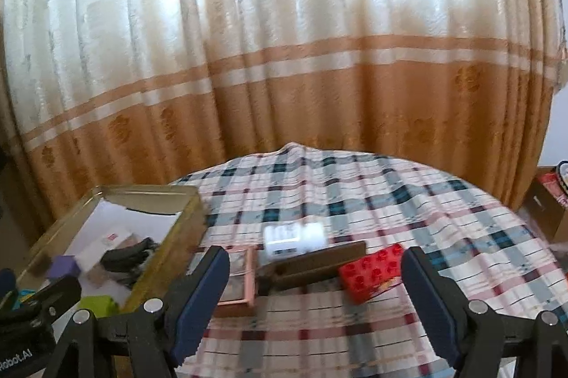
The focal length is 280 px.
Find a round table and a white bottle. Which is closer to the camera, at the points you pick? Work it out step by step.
Round table: pixel (356, 360), depth ≈ 16.0 cm
White bottle: pixel (295, 236), depth ≈ 24.4 cm
Depths: 16.0 < 24.4
Answer: round table
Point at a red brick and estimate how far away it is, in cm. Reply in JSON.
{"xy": [373, 272], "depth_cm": 20.8}
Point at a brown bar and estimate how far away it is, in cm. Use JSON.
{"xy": [315, 264], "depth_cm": 23.0}
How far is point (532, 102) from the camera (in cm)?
55.2
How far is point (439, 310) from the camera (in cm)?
7.2
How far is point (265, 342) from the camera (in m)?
0.180
